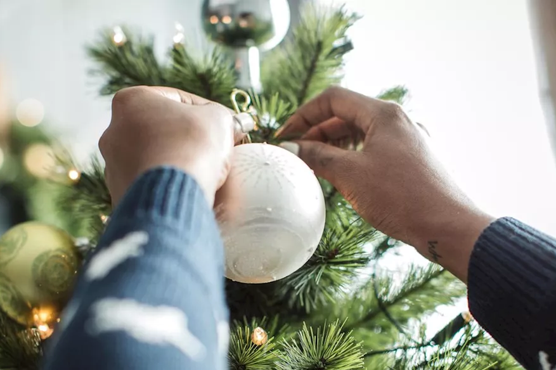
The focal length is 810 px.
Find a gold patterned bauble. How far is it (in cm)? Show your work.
Pixel: (33, 270)
Endpoints: (14, 319), (50, 225)
Apparent size = sqrt((50 - 14)^2 + (319 - 225)^2) = 101 px
True size: about 8.0 cm
Distance from the camera = focal length * true size / apparent size = 810 * 8.0 / 101 = 64.2 cm
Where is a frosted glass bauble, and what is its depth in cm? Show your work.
Pixel: (269, 214)
Endpoints: (262, 282), (275, 146)
Apparent size = sqrt((275 - 262)^2 + (282 - 146)^2) = 137 px
True size: about 8.3 cm
Distance from the camera = focal length * true size / apparent size = 810 * 8.3 / 137 = 49.1 cm
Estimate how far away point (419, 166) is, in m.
0.549
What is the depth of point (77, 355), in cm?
33.4
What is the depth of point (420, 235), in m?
0.533
